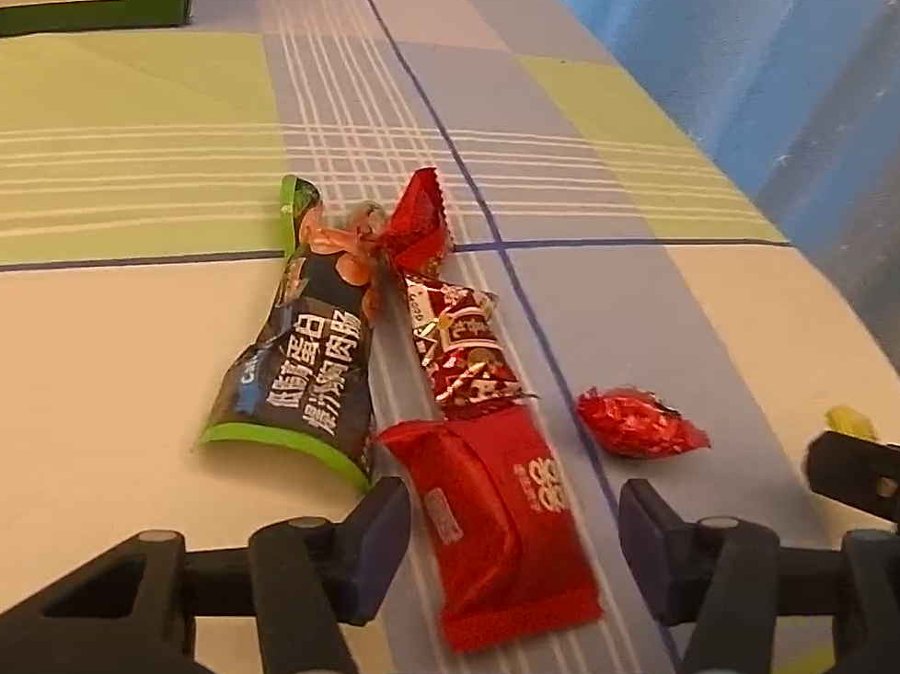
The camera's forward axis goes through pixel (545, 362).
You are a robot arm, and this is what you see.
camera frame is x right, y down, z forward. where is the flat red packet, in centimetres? (-0.3, 4.6, 15.3)
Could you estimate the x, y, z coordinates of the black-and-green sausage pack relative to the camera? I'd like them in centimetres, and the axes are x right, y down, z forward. (-5.7, 0.9, 17.6)
